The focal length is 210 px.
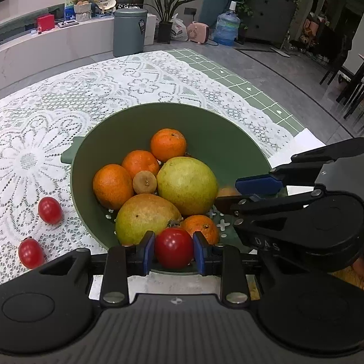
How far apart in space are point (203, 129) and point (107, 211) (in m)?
0.15

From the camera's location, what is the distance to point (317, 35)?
3.05m

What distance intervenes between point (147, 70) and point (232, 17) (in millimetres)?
2166

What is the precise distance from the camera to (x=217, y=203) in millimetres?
198

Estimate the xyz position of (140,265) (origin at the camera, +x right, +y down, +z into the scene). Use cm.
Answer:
(-2.2, 4.4, 10.1)

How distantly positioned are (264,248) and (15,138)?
1.295ft

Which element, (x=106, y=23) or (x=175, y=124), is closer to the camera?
(x=175, y=124)

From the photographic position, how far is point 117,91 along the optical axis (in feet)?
1.26

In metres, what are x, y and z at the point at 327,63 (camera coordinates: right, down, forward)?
(3.418, -2.769, 3.384)

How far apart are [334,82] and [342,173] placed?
3.63m

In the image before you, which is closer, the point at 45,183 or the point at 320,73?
the point at 45,183

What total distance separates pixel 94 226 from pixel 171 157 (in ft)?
0.41

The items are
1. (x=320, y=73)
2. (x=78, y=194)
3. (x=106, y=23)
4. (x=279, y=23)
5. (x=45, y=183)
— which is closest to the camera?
(x=78, y=194)

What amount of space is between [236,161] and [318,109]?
6.269 ft

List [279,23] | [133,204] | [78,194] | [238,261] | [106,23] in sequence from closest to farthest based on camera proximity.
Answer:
[238,261]
[78,194]
[133,204]
[106,23]
[279,23]

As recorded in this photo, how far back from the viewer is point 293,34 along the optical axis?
2948 mm

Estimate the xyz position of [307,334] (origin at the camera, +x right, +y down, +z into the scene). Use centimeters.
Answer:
(3.5, 4.1, 3.7)

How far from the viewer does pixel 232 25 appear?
72.01 inches

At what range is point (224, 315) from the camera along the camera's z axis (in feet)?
0.17

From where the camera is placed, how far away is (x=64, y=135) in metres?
0.30

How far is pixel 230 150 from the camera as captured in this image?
0.26 meters

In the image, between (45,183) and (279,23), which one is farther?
(279,23)

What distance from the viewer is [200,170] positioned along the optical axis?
22.1cm
